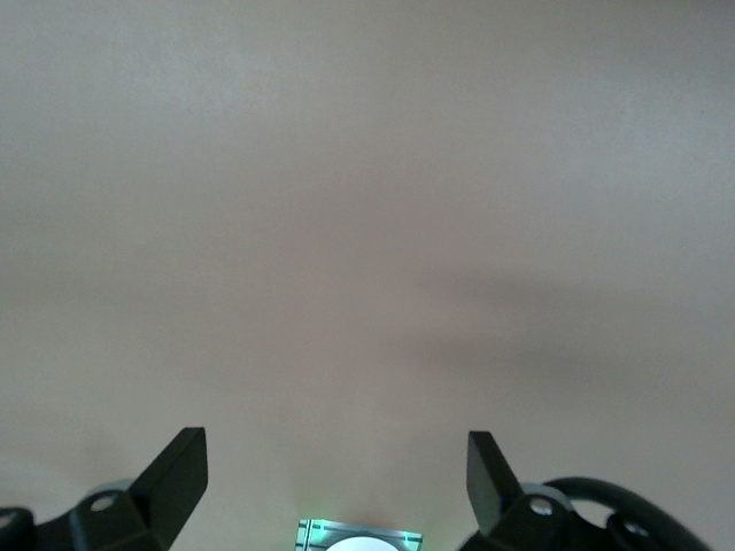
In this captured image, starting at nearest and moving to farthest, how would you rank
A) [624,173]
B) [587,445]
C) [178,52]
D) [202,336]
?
1. [178,52]
2. [624,173]
3. [202,336]
4. [587,445]

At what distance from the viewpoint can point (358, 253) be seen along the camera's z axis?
573 millimetres

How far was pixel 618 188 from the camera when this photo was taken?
0.555m

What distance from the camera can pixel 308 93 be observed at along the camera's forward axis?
520 mm

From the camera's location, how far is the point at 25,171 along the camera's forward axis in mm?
542

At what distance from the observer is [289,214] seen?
0.559m

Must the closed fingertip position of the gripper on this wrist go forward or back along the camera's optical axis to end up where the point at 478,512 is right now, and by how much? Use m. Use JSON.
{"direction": "back", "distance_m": 0.032}

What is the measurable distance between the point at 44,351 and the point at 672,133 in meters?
0.869

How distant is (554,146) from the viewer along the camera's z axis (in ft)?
1.773

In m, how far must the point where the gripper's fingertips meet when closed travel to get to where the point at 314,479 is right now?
0.567

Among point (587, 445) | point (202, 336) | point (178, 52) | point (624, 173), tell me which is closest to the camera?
point (178, 52)

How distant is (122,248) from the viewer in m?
0.570

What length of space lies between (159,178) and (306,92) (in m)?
0.210

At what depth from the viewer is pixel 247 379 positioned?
0.622 m

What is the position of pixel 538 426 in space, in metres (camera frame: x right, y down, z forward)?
(0.245, 0.218, 0.647)

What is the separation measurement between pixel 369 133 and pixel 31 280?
48.2 cm

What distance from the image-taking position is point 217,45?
50.6cm

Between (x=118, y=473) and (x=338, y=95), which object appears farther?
(x=118, y=473)

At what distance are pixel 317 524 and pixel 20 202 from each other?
615 mm

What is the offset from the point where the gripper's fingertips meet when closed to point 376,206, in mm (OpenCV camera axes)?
(18, -149, 393)

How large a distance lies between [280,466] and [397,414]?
195mm

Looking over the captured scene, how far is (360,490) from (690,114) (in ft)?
2.217

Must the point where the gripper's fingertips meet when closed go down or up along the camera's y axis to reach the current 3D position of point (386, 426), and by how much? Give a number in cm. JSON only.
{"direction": "down", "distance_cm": 15.7}

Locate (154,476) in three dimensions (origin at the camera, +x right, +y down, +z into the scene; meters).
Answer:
(-0.057, 0.053, 0.117)

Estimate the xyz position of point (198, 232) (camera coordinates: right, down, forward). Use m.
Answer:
(-0.219, -0.057, 0.565)

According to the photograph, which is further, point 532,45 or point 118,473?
point 118,473

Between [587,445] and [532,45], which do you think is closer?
[532,45]
